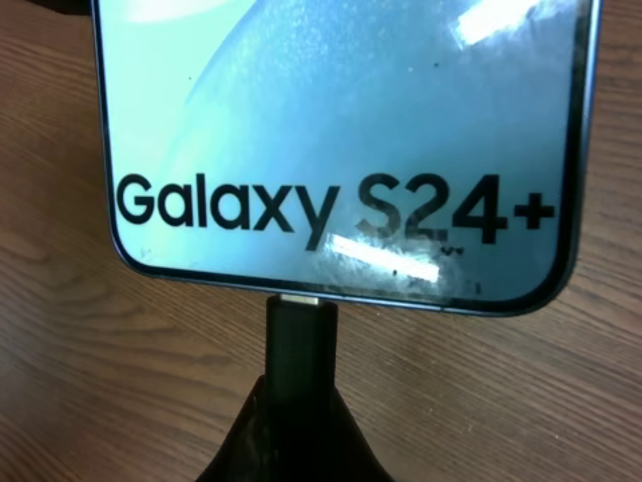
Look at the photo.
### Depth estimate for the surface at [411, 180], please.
The depth is 6.2 cm.

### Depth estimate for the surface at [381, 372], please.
The depth is 25.8 cm.

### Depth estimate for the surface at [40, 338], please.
The depth is 32.8 cm.

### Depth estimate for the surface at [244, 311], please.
The depth is 28.9 cm.

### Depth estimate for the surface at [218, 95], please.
The depth is 6.6 cm.

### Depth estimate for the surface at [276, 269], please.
The depth is 6.9 cm.

